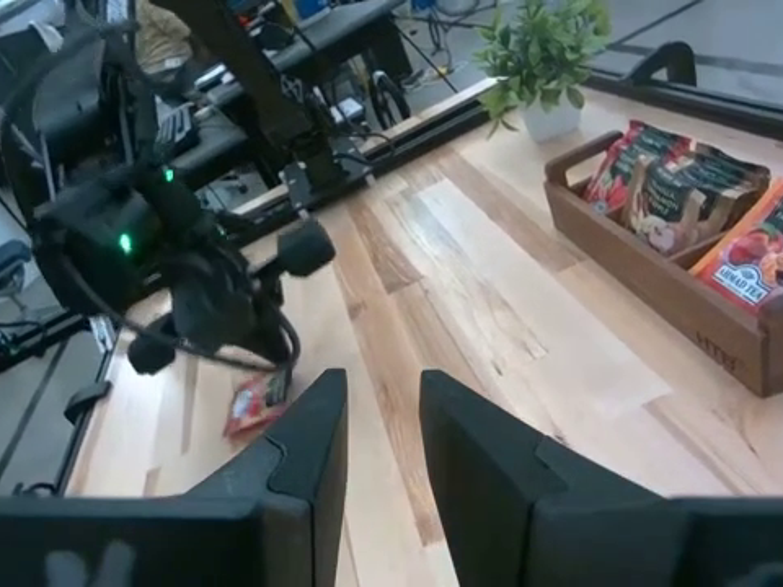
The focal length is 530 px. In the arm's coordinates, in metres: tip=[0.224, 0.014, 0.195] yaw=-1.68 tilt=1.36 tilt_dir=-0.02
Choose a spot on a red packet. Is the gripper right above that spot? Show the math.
Red packet: at (260, 397)
Spot straight below the gripper: below the image
Gap right in the image ≈ -0.179 m
Gap up in the image ≈ 0.275 m
Image right, in the arm's axes = (cos(yaw), sin(yaw)) = (cos(-1.68), sin(-1.68)) = (-0.109, -0.994)
Image up, in the arm's axes = (-sin(yaw), cos(yaw)) = (0.994, -0.109)
Move = gap right × image right + gap up × image up = -0.179 × (-0.109, -0.994) + 0.275 × (0.994, -0.109) = (0.293, 0.148) m
New position = tip + move = (0.224, 0.014) + (0.293, 0.148) = (0.517, 0.162) m
Distance to move = √(0.293² + 0.148²) = 0.328 m
Lined up (within 0.02 m)? 0.328 ≥ 0.02, so no
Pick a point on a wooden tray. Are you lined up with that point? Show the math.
Wooden tray: at (782, 348)
Spot straight below the gripper: below the image
Gap right in the image ≈ 0.167 m
Gap up in the image ≈ 0.133 m
Image right, in the arm's axes = (cos(yaw), sin(yaw)) = (cos(-1.68), sin(-1.68)) = (-0.109, -0.994)
Image up, in the arm's axes = (-sin(yaw), cos(yaw)) = (0.994, -0.109)
Move = gap right × image right + gap up × image up = 0.167 × (-0.109, -0.994) + 0.133 × (0.994, -0.109) = (0.114, -0.180) m
New position = tip + move = (0.224, 0.014) + (0.114, -0.180) = (0.338, -0.166) m
Distance to move = √(0.114² + (-0.180)²) = 0.213 m
Lined up (within 0.02 m)? 0.213 ≥ 0.02, so no
